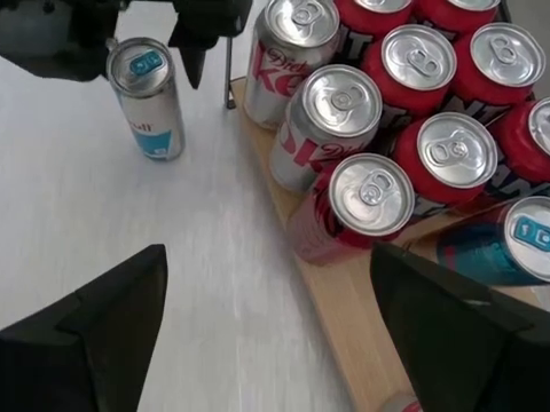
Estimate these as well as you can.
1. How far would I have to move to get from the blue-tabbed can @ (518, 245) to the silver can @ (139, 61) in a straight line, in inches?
Straight line: 11.3 inches.
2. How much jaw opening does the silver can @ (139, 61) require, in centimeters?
My estimate is 4.5 centimeters.
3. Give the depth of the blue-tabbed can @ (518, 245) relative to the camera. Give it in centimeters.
21.8 centimeters from the camera.
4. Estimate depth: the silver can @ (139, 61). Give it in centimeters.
Close to 28.9 centimeters.
